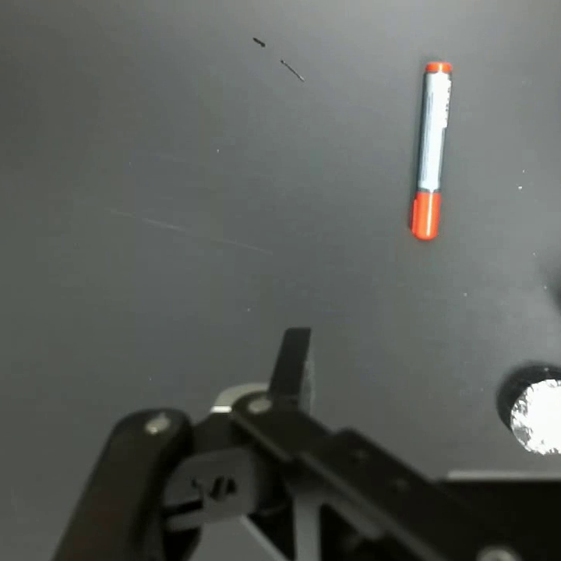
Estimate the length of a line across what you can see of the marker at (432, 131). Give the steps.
True size ≈ 13.3 cm
Endpoints: (423, 239), (439, 62)
Size in the image = √((439 - 423)² + (239 - 62)²) = 178 px
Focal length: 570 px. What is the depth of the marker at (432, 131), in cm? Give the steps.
Distance = focal length × true size / size in the image = 570 × 13.3 / 178 = 42.6 cm
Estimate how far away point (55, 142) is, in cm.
45.5
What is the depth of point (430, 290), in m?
0.484
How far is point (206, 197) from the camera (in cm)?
46.4
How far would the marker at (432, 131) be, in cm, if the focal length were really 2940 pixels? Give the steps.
Distance = focal length × true size / size in the image = 2940 × 13.3 / 178 = 219.7 cm
